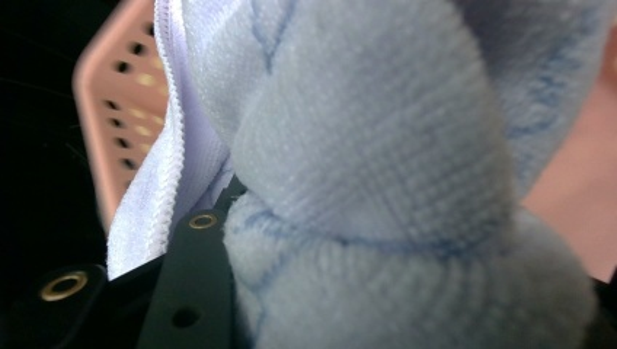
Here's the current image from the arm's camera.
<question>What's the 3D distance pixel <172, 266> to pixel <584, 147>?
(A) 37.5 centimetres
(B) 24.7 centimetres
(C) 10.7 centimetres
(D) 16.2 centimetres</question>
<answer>D</answer>
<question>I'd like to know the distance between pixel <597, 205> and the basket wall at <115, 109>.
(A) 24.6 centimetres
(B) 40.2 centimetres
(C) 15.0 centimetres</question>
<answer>A</answer>
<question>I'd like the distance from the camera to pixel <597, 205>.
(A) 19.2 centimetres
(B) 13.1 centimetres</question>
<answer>B</answer>
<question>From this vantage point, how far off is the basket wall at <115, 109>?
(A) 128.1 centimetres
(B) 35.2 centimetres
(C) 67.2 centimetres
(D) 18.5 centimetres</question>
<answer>D</answer>
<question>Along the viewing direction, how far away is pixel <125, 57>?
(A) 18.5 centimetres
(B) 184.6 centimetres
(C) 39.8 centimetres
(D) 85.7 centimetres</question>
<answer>A</answer>
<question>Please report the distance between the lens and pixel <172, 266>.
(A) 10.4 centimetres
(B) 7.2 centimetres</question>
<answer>B</answer>
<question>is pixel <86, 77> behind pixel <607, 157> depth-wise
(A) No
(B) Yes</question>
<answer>B</answer>
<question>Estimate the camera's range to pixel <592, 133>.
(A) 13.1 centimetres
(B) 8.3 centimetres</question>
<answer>A</answer>
